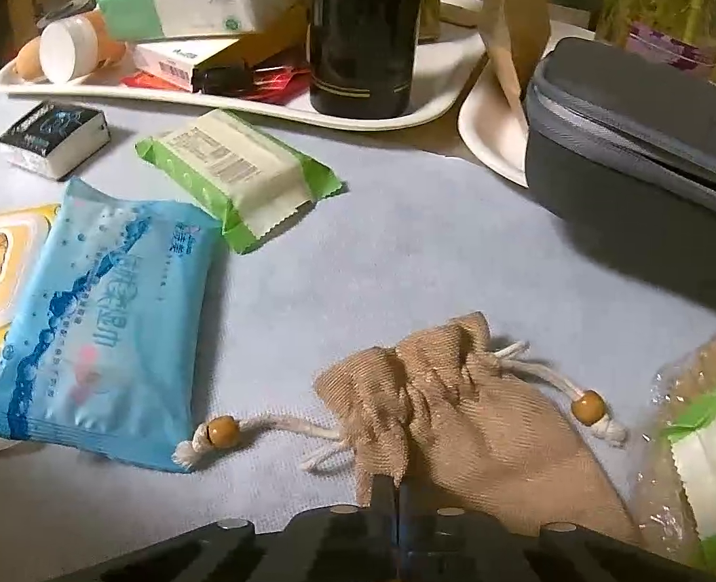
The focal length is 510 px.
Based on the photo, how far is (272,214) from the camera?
24.0 centimetres

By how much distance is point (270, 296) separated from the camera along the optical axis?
0.216 metres

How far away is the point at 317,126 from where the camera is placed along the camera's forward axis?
300 millimetres

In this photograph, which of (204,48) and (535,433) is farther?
(204,48)

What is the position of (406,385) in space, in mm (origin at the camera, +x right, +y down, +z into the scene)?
(17, 32, 172)

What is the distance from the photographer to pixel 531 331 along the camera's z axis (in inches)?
8.10

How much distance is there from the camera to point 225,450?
17.2 centimetres

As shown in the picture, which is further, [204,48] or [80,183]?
[204,48]

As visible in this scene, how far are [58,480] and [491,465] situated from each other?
161mm

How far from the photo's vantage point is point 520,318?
0.210 meters

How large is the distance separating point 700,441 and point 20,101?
1.703ft

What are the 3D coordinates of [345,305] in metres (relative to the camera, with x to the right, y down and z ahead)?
(-0.005, 0.006, 0.214)

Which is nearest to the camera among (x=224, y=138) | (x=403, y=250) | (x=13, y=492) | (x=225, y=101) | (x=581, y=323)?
(x=13, y=492)

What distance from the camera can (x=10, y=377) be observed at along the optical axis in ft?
0.486

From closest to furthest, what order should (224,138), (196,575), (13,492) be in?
1. (196,575)
2. (13,492)
3. (224,138)

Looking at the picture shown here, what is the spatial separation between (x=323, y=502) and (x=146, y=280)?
111 mm

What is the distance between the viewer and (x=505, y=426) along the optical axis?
16.5 cm

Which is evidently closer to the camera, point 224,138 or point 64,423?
point 64,423

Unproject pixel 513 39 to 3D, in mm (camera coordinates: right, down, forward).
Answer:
(86, -150, 261)

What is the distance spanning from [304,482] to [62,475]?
97mm

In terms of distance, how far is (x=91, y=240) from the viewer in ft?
0.622

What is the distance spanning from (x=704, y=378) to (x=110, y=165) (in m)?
0.332

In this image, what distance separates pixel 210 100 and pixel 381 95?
0.106 m
